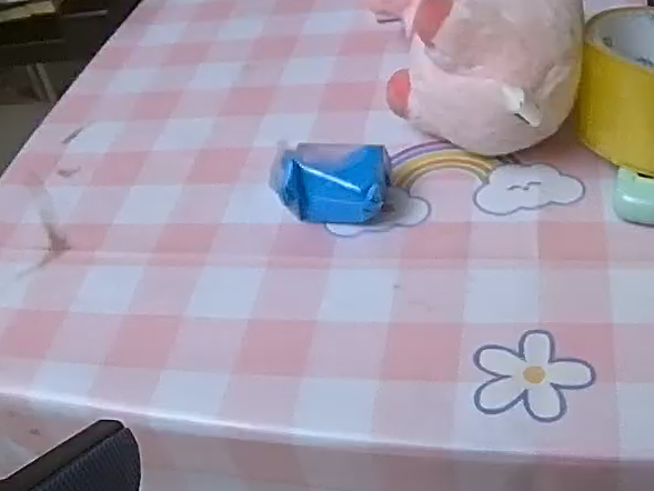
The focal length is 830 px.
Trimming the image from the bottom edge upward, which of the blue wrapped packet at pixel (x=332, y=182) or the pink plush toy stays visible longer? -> The pink plush toy.
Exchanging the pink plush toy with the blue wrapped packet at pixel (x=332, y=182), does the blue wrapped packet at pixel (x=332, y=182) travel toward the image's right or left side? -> Right.
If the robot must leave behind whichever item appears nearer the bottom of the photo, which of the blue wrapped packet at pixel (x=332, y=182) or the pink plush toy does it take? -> The pink plush toy.
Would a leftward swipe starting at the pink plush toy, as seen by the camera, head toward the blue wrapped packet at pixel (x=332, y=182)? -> Yes.
